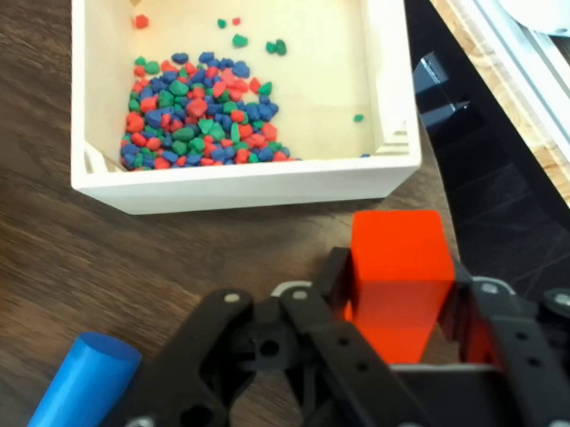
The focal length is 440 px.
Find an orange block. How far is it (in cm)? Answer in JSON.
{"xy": [403, 267], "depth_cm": 14.5}
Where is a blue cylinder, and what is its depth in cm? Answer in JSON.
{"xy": [100, 365], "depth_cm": 18.4}
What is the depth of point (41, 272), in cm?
21.8
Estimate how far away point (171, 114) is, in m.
0.218
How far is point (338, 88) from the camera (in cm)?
23.4
